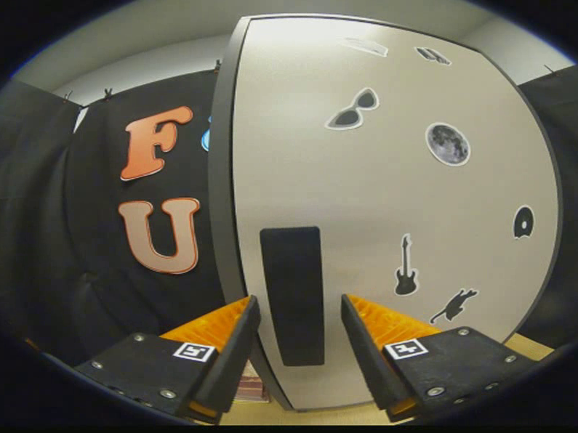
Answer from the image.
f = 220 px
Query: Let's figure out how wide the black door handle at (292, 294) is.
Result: ~41 millimeters
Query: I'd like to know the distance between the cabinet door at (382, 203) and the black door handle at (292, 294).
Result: ~100 millimeters
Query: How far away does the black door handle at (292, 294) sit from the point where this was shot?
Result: ~155 millimeters
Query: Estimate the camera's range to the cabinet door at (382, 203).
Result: ~149 millimeters
